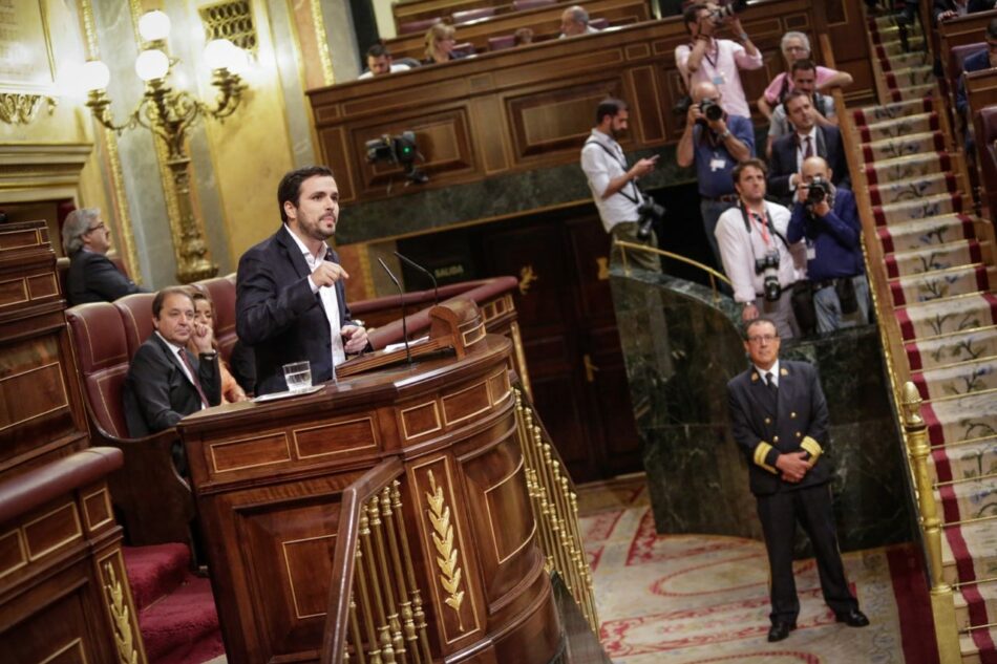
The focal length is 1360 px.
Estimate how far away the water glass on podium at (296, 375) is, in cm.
343.4
